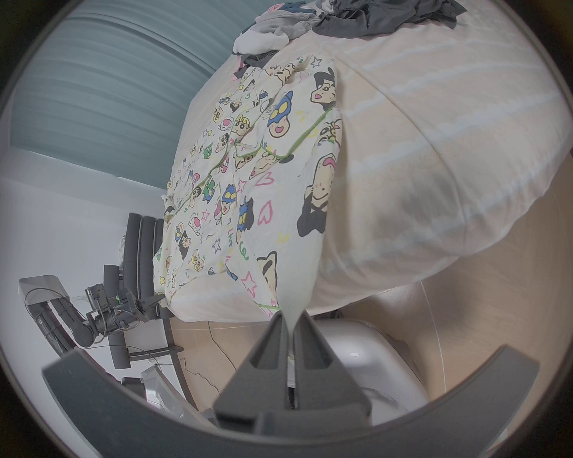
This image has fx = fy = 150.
Input: Estimate the distance from the camera to point <220, 286>. I need it in inches. Tell me briefly.
Output: 8.6 inches or so.
Input: I'd like to know the distance between point <357, 124> and point <206, 357>. I need it in inches. Tell me briefly.
Output: 62.9 inches
Input: Need to know how much deeper point <414, 323> is than point <322, 207>. I need it in inches. Tell me briefly.
Output: Around 10.5 inches, I think.
Input: quick check: point <357, 124> or point <410, 323> closer to cam? Tell me briefly.
Output: Going with point <357, 124>.
Input: Guess how far point <206, 357> is from the lens. I need it in inches. Tell me briefly.
Output: Depth: 37.5 inches.
